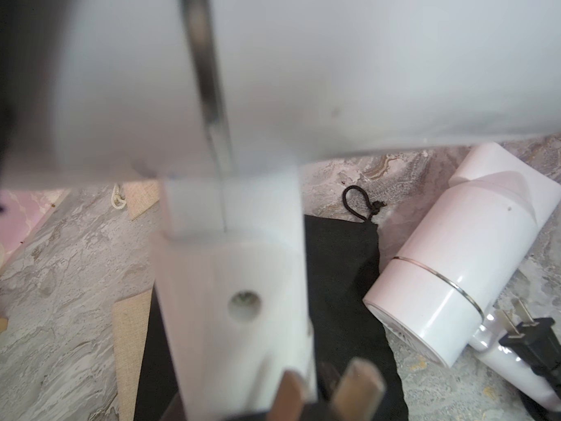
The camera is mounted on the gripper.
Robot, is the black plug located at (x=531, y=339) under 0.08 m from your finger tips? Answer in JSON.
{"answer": false}
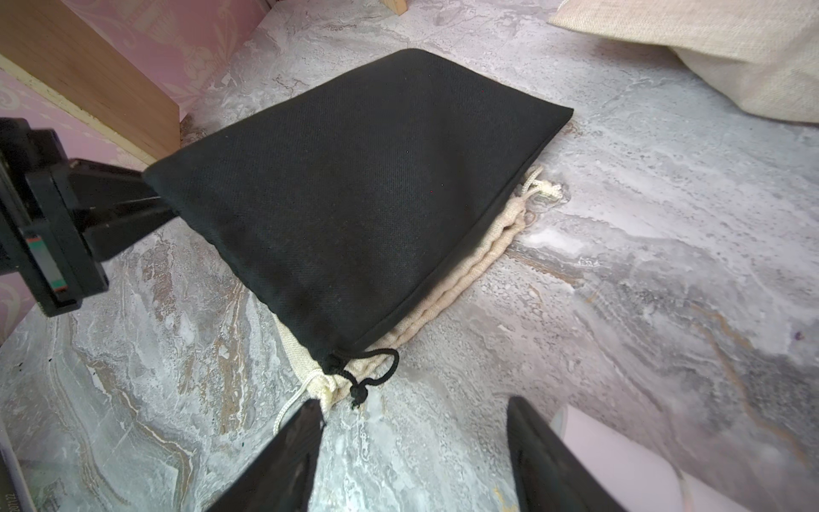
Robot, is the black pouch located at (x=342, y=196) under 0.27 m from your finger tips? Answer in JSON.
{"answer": true}
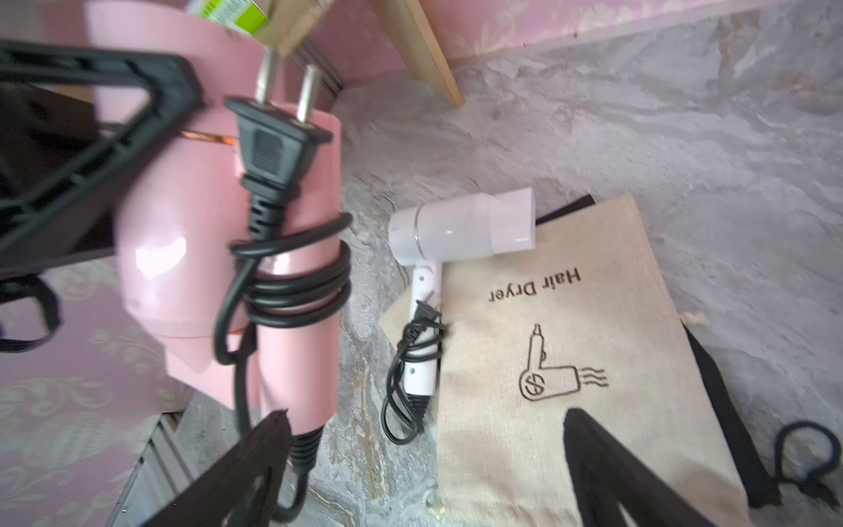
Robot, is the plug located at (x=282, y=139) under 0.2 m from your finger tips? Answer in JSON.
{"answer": true}
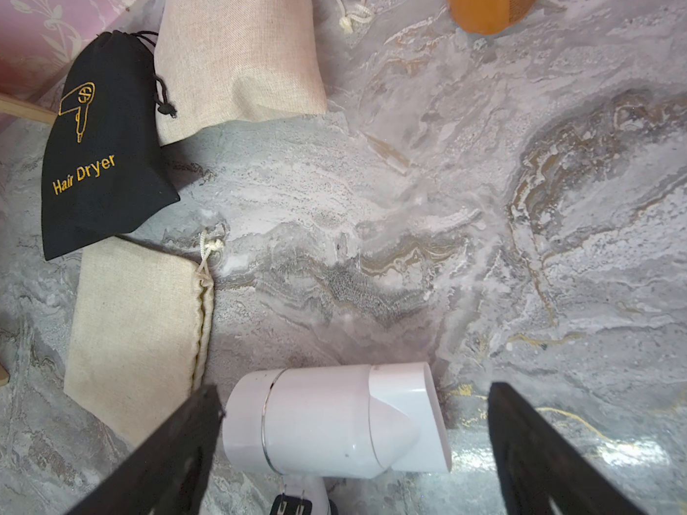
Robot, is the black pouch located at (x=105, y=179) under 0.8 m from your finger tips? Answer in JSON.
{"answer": true}
